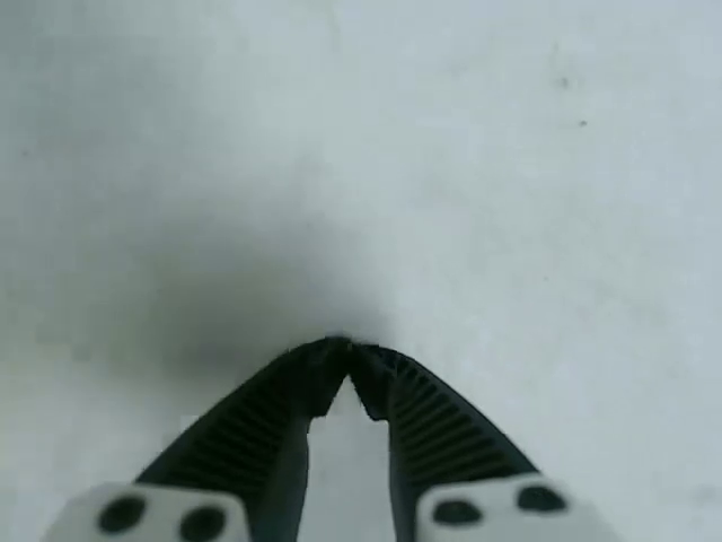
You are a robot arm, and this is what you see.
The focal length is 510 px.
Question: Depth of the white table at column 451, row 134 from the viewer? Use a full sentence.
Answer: From the lens, the white table at column 451, row 134 is about 5.3 in away.

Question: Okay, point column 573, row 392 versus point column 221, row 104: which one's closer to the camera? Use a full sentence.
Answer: Weighing point column 573, row 392 against point column 221, row 104 for camera distance, the nearer is point column 221, row 104.

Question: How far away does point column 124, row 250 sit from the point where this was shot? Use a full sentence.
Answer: The z-distance from the camera to point column 124, row 250 is 5.5 in.

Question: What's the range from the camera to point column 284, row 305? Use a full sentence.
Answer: The distance from the camera to point column 284, row 305 is 5.8 in.

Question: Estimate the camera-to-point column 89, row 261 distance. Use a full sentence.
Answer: The z-distance from the camera to point column 89, row 261 is 5.5 in.

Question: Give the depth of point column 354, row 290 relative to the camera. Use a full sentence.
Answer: Point column 354, row 290 sits 5.8 in from the camera.

